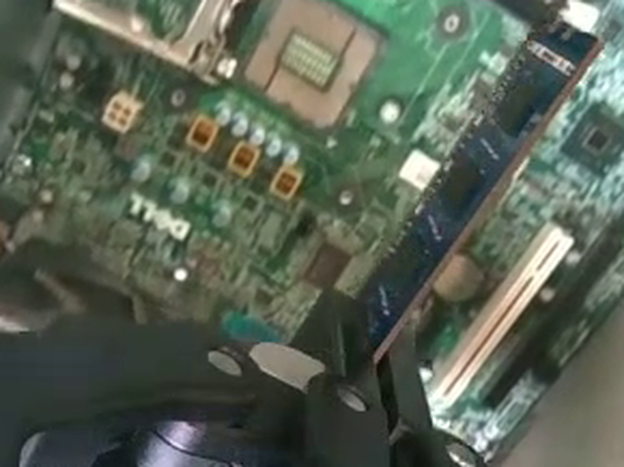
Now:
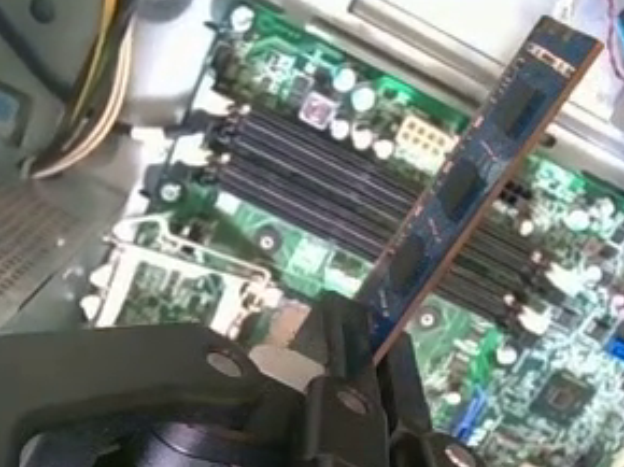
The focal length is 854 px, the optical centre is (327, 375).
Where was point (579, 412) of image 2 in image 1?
[616, 159]
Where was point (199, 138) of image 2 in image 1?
out of view
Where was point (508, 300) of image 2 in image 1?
out of view
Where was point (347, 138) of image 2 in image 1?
out of view
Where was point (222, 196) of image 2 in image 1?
out of view
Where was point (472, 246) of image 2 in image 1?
out of view
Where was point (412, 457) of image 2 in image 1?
on the gripper
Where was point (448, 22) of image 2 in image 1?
out of view
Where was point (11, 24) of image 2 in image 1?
out of view
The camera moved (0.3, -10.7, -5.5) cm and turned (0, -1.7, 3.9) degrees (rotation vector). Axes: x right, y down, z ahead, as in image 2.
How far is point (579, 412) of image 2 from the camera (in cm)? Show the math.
Same point in image 1: (616, 159)
Lens distortion: small
With the camera's turn undone = (616, 159) rotated by (0, 1.7, -3.9) degrees = (629, 137)
Shift in y = 137 - 412 = -275 px
Pixels from centre = 137 - 375 = -238 px
Depth = (focal length · move down - pixels from centre · move ahead) / shift = (854 · (-10.7) - (-238) · (-5.5)) / (-275) = (-9137.8 - 1309) / (-275) = -10446.8 / (-275) = 38.0 cm
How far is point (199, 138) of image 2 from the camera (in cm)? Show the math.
Same point in image 1: out of view, so can't triangulate
Depth ≈ 32.0 cm
